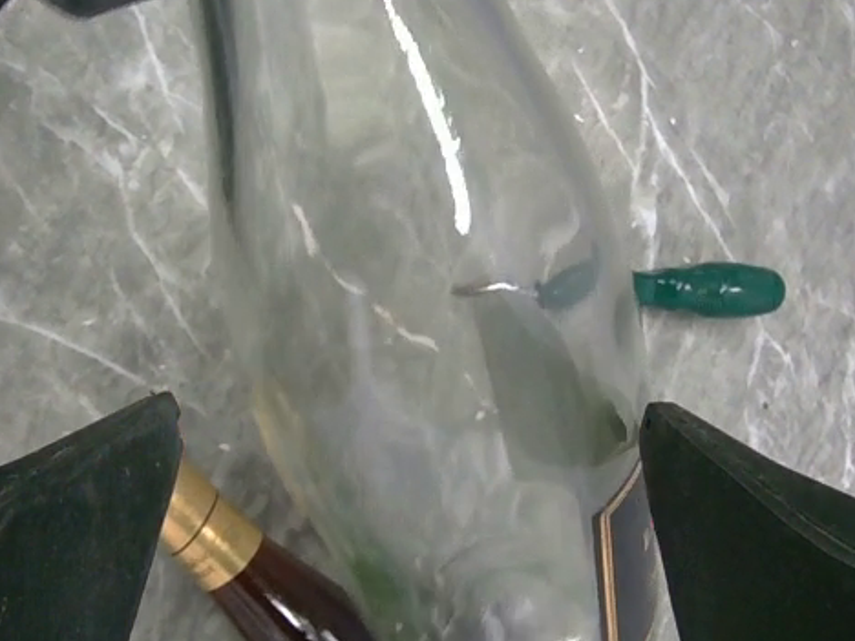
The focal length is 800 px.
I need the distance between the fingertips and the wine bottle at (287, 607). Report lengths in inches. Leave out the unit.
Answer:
7.2
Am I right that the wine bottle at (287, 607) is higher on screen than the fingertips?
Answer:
no
